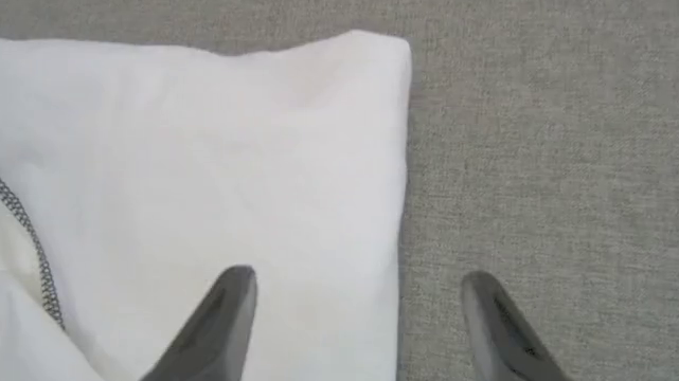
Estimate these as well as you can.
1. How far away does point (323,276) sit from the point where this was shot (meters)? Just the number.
0.140
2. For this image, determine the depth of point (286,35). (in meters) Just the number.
0.212
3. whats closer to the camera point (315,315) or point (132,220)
point (315,315)
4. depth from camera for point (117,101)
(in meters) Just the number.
0.164
